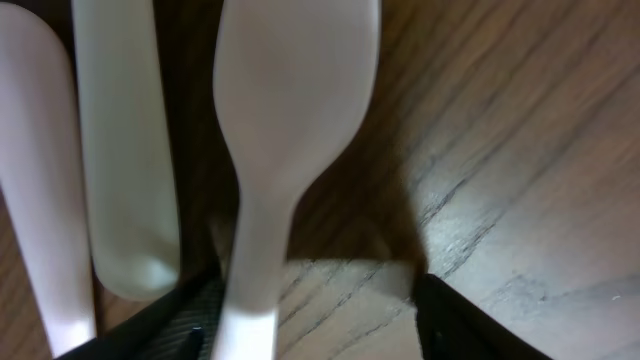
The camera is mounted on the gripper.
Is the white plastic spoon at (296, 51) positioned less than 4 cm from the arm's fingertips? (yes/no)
No

